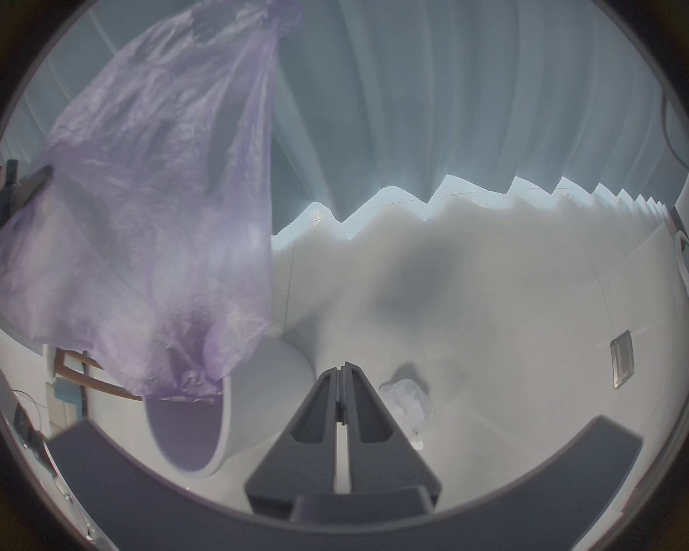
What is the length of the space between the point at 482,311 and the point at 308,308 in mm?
369

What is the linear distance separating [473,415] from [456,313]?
0.19 meters

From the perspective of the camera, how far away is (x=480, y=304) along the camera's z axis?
0.31 meters

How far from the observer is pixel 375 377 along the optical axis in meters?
0.32

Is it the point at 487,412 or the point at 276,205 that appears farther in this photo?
the point at 276,205

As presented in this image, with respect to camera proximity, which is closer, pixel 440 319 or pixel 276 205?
pixel 440 319

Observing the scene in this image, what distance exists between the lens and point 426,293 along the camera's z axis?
357 mm

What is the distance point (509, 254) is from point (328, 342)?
438mm

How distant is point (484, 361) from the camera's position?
0.27 m

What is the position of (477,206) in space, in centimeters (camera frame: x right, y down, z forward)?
(34.0, -18.3, 39.9)

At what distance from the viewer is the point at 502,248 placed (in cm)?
33.8

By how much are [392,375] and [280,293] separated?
326 millimetres

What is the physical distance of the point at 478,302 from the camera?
0.31 m

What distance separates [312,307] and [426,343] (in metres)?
0.25

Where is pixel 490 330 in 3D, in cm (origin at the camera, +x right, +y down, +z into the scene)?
(27.2, 9.8, 28.5)

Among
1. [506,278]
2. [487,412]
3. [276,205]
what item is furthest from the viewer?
[276,205]

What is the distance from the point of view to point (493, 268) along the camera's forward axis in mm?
329

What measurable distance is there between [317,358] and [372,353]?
11.6 cm

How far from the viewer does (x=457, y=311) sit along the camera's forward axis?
32.2 cm

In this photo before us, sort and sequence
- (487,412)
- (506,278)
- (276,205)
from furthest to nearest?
(276,205)
(506,278)
(487,412)

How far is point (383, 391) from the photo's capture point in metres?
0.30

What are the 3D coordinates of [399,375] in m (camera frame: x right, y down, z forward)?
(0.099, 0.177, 0.307)

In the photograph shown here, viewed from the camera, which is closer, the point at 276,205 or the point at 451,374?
the point at 451,374
